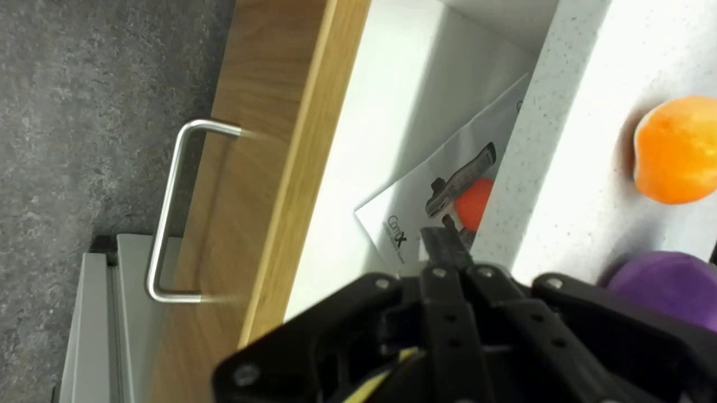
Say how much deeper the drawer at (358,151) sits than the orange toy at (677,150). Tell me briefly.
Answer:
Around 12.2 centimeters deeper.
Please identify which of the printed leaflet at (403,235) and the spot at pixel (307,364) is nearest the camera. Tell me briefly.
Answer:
The spot at pixel (307,364), I think.
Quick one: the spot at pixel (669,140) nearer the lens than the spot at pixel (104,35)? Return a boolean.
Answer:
True
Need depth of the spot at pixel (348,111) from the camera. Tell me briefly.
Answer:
30.1 centimeters from the camera.
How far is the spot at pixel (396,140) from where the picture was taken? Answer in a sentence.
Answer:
I'd estimate 33.5 centimeters.
